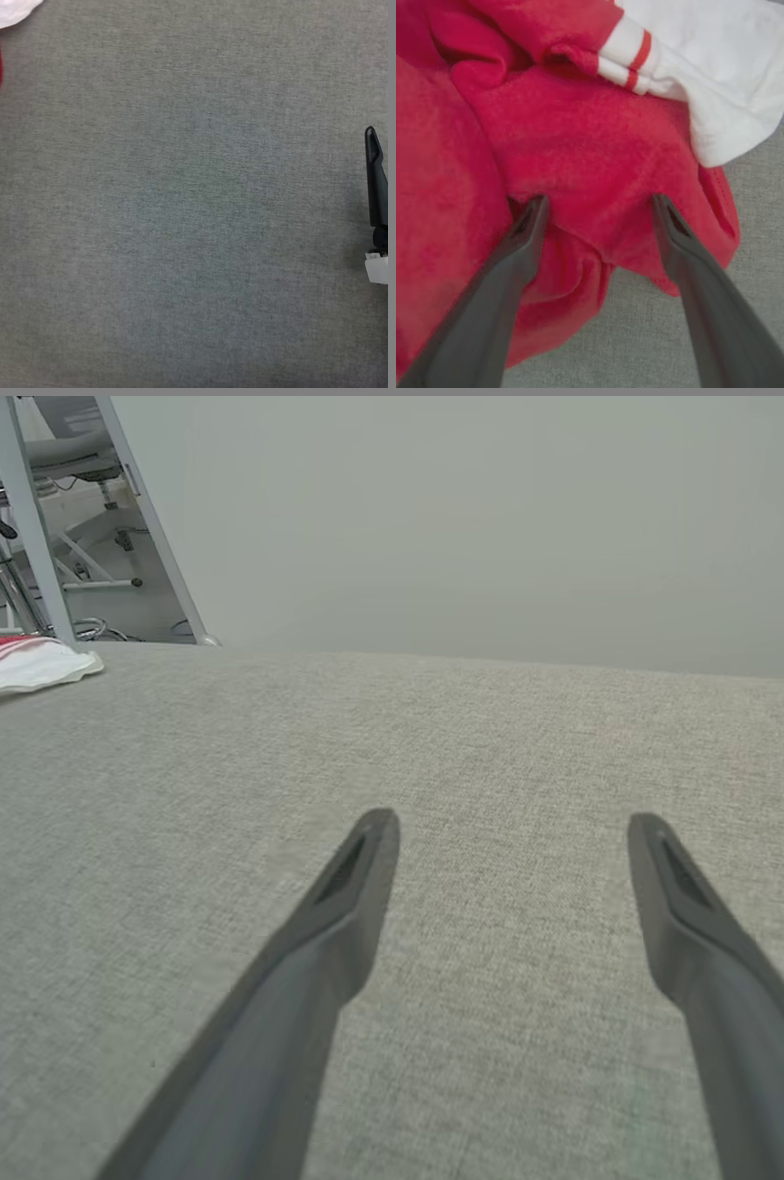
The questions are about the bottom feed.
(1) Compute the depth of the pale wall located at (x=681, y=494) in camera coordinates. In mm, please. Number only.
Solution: 391
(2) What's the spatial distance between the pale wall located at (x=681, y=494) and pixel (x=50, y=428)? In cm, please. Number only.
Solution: 257.9
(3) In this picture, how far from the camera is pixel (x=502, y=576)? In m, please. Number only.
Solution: 0.517
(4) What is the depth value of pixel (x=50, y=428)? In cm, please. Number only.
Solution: 223.3
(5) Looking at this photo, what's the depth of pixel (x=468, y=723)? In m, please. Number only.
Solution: 0.245
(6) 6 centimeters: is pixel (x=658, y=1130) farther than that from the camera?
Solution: yes
